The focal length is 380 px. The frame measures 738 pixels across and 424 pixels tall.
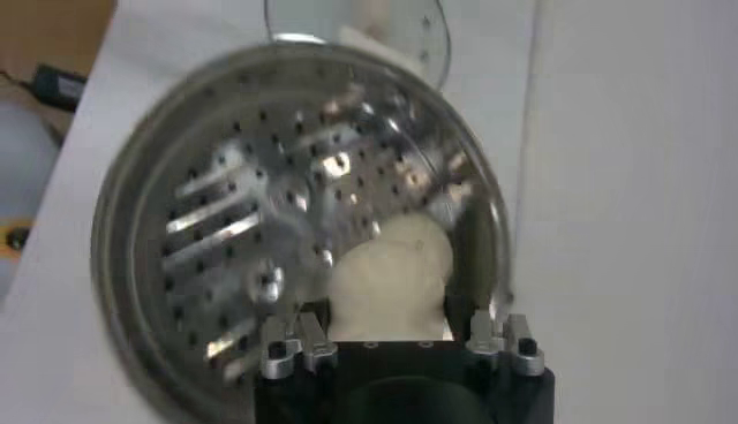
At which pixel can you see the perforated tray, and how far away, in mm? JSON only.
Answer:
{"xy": [265, 218], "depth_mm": 323}

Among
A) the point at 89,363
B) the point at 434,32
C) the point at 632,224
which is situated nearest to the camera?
the point at 89,363

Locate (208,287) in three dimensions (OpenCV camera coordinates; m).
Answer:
(-0.129, 0.054, 0.297)

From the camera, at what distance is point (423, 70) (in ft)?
1.841

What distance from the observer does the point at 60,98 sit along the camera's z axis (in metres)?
1.025

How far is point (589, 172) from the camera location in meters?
0.505

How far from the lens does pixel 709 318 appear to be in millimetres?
345

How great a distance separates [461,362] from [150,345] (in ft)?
0.729

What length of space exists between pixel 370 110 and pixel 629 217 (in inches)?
12.95

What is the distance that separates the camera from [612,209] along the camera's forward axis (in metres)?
0.461

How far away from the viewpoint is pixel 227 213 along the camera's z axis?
313 millimetres

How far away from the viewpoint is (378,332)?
0.226 m

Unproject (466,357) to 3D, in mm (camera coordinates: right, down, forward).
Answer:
(38, 56, 153)

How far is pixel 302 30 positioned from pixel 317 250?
1.135ft

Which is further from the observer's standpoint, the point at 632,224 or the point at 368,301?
the point at 632,224

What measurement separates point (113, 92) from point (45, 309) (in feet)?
0.795

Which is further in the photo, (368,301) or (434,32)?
(434,32)

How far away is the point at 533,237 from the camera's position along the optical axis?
1.854 ft
